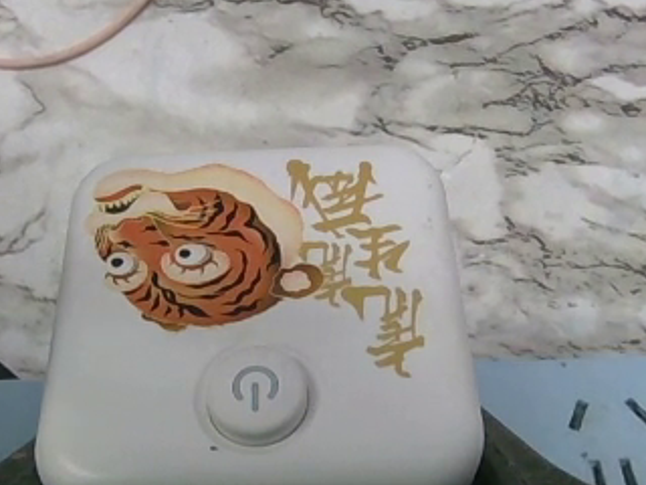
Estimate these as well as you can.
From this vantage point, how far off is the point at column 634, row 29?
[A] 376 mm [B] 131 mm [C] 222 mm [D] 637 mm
C
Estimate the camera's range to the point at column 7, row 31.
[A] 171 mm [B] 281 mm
B
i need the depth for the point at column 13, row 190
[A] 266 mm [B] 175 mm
A
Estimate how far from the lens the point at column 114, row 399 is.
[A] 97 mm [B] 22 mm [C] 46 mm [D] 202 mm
A
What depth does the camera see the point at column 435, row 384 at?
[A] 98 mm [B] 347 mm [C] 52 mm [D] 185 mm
A
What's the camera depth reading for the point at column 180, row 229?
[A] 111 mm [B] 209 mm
A
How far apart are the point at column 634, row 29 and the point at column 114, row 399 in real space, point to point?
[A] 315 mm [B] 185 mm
B
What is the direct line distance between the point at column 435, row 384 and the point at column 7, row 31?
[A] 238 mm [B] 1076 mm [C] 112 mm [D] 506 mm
A
